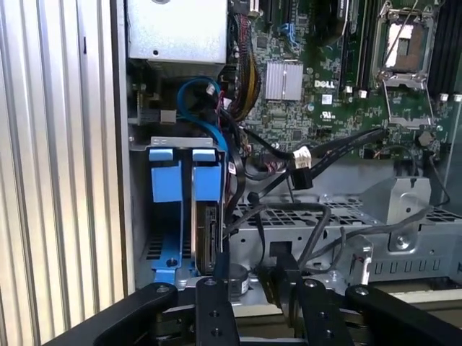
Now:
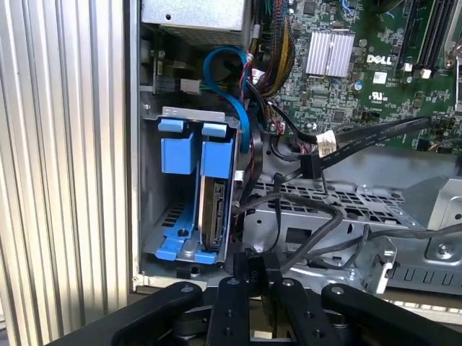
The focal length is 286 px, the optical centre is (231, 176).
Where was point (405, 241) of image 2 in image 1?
[373, 237]
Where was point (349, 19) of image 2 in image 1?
[296, 51]
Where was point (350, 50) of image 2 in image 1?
[300, 77]
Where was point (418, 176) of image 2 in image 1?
[367, 181]
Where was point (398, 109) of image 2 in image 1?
[344, 125]
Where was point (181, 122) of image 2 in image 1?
[171, 150]
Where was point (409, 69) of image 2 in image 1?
[350, 91]
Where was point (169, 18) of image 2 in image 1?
[156, 53]
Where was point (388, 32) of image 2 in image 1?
[328, 61]
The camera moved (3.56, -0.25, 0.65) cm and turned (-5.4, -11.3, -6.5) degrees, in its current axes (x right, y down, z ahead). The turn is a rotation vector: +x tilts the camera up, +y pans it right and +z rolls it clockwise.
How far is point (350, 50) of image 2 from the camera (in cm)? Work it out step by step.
Same point in image 1: (300, 77)
Lens distortion: small
Corrected for the turn = (300, 77) rotated by (5.4, 11.3, 6.5) degrees = (382, 50)
Shift in x = 382 − 350 = 32 px
Pixels from centre = 382 − 231 = 151 px
Depth = (focal length × move right − pixels from centre × move ahead) ÷ shift = (286 × 3.56 − 151 × 0.65) ÷ 32 = (1018.16 − 98.15) ÷ 32 = 920.01 ÷ 32 = 28.8 cm
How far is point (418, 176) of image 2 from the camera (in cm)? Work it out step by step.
Same point in image 1: (367, 181)
Lens distortion: small
Corrected for the turn = (367, 181) rotated by (5.4, 11.3, 6.5) degrees = (444, 174)
Shift in x = 444 − 418 = 26 px
Pixels from centre = 444 − 231 = 213 px
Depth = (focal length × move right − pixels from centre × move ahead) ÷ shift = (286 × 3.56 − 213 × 0.65) ÷ 26 = (1018.16 − 138.45) ÷ 26 = 879.71 ÷ 26 = 33.8 cm
